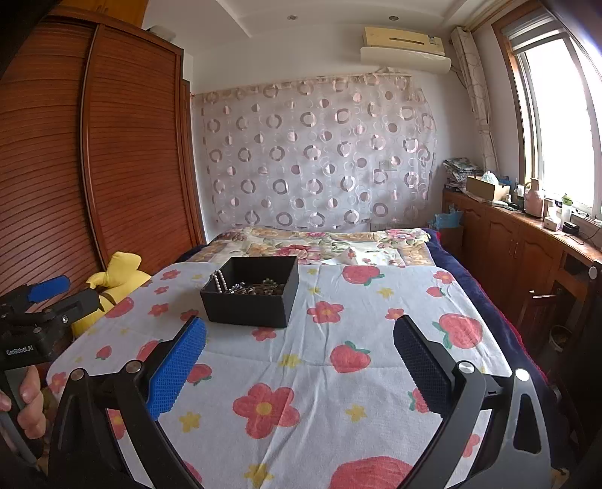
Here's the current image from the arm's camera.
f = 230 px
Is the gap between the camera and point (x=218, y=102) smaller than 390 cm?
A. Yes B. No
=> A
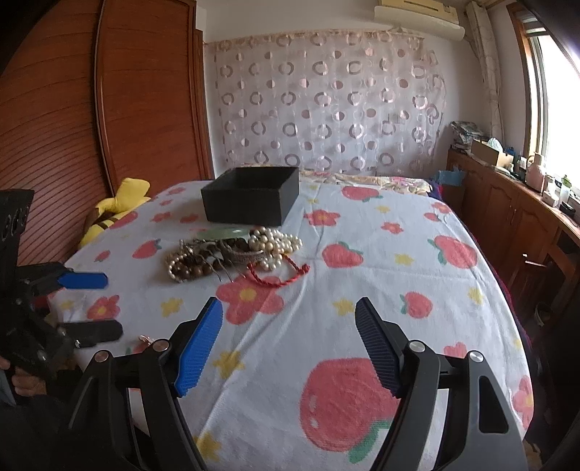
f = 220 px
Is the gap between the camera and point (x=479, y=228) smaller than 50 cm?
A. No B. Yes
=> A
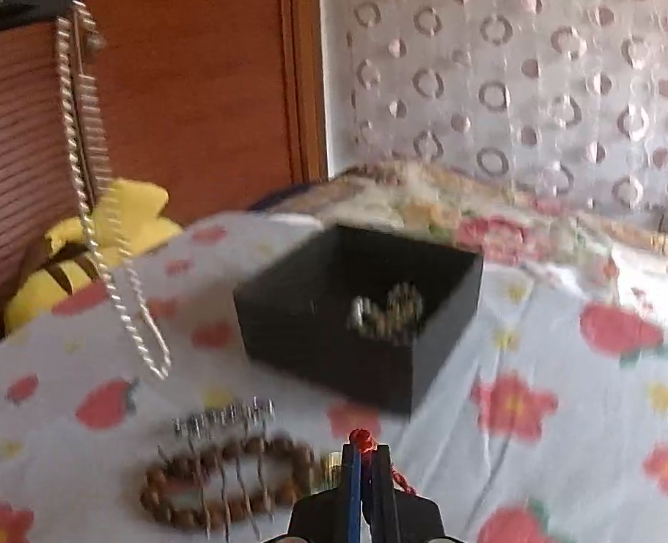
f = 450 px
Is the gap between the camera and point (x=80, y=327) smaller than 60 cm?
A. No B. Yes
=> B
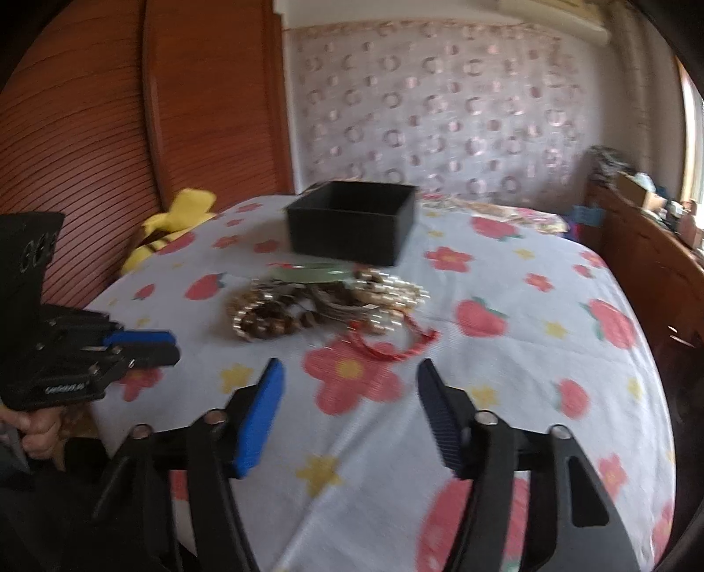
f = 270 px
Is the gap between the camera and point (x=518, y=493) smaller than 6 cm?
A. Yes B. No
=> B
